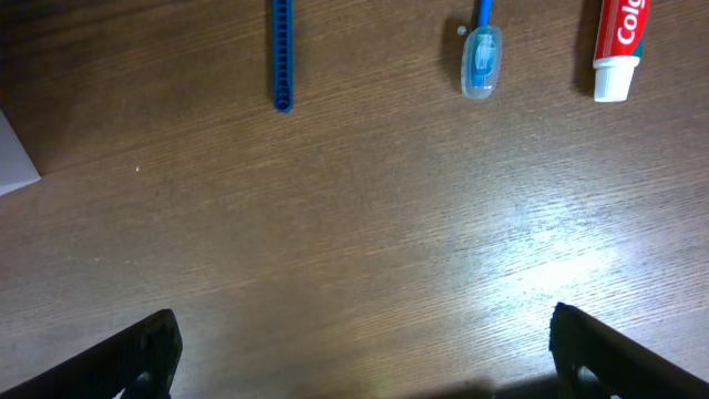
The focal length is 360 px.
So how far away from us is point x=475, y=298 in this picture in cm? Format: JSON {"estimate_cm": 25.4}
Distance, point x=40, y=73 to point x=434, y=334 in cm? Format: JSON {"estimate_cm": 31.1}
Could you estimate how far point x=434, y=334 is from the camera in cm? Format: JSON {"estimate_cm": 25.9}
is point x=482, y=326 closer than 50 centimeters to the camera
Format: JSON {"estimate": true}
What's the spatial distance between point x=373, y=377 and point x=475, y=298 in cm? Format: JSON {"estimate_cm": 9.6}
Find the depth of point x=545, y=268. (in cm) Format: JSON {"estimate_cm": 24.9}
